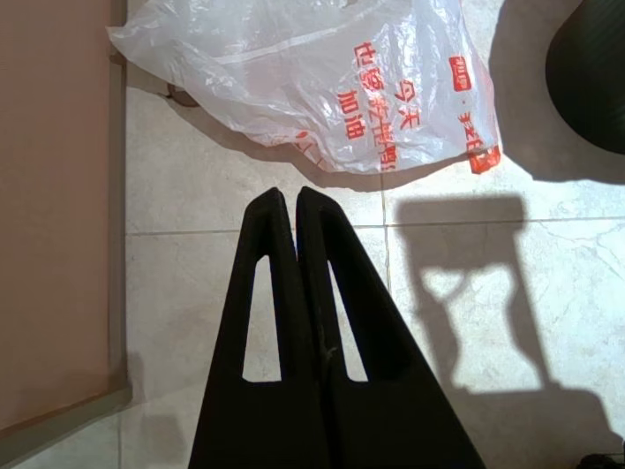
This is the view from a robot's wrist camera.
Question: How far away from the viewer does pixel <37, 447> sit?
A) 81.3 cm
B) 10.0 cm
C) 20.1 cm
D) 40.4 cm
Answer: D)

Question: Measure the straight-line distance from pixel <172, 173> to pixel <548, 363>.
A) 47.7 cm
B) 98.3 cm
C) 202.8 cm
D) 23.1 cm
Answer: A)

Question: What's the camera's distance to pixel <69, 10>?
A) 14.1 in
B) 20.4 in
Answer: B)

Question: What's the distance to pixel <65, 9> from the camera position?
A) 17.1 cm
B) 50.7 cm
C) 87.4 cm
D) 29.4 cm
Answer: B)

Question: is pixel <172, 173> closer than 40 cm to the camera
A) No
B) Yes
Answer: A)

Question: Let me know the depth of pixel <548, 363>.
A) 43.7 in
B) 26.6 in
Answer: B)

